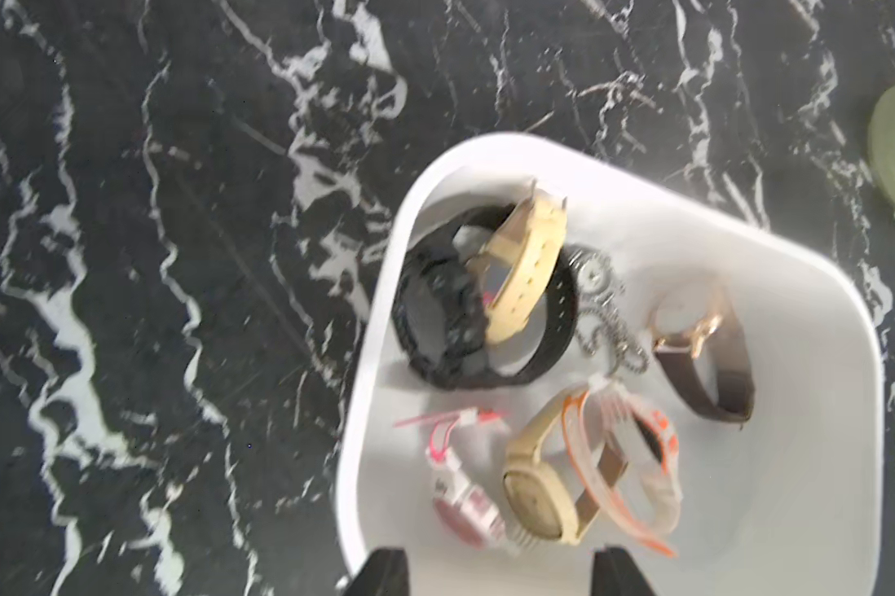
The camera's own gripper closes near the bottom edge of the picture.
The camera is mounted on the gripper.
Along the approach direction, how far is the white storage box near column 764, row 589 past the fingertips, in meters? 0.10
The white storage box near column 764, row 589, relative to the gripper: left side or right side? right
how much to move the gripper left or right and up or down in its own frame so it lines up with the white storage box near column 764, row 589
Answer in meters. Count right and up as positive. [0.12, -0.16]
